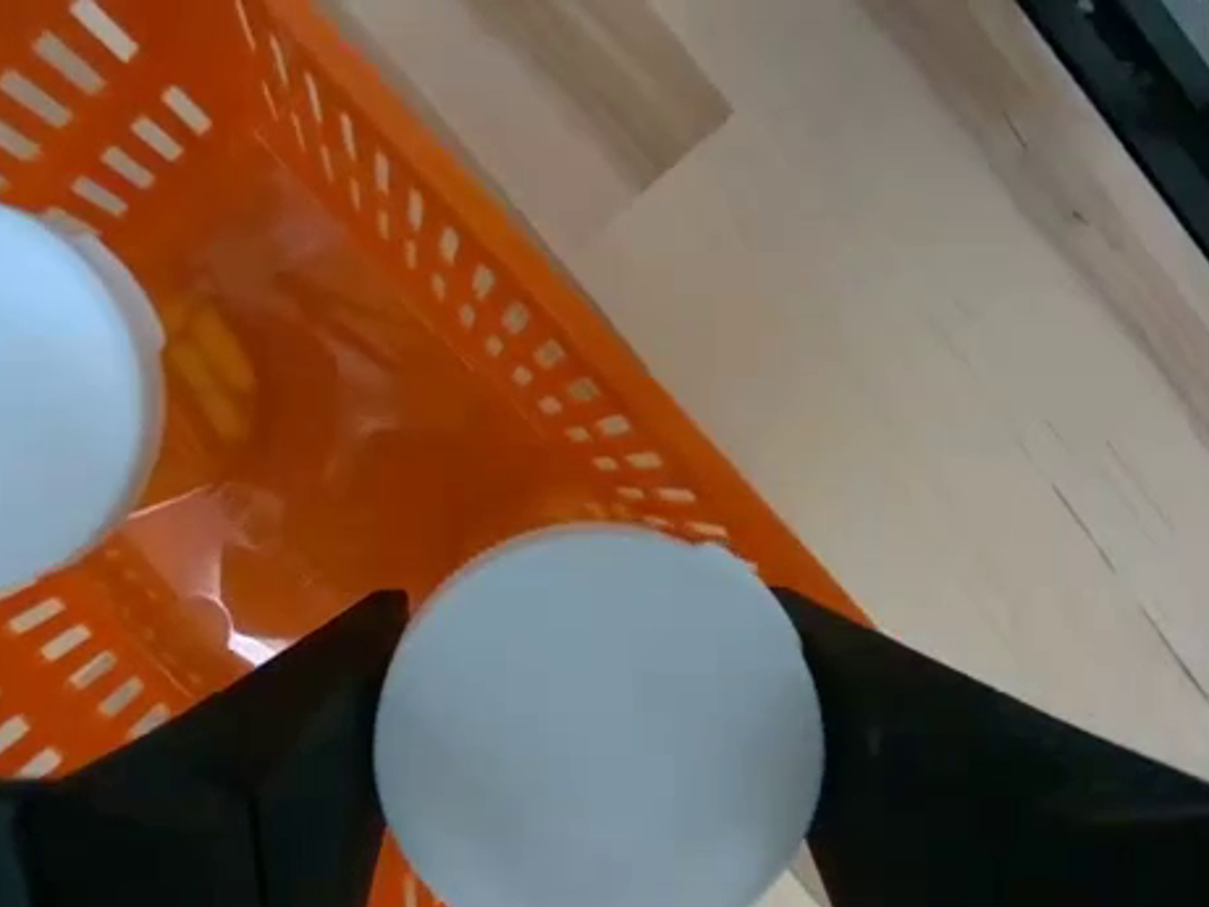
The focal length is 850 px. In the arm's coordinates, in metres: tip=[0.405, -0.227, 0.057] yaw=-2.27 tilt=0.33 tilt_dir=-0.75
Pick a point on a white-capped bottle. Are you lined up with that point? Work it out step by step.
White-capped bottle: pixel (601, 722)
Spot straight below the gripper: (591, 627)
Offset right in the image ≈ -0.002 m
Offset up in the image ≈ -0.003 m
Image right, in the arm's axes = (cos(yaw), sin(yaw)) = (cos(-2.27), sin(-2.27)) = (-0.644, -0.765)
Image up, in the arm's axes = (-sin(yaw), cos(yaw)) = (0.765, -0.644)
Move = offset right × image right + offset up × image up = -0.002 × (-0.644, -0.765) + (-0.003) × (0.765, -0.644) = (-0.001, 0.003) m
Target = tip + move = (0.405, -0.227) + (-0.001, 0.003) = (0.404, -0.224) m
Distance to move = √((-0.001)² + 0.003²) = 0.003 m
Lined up (within 0.02 m)? 0.003 < 0.02, so yes
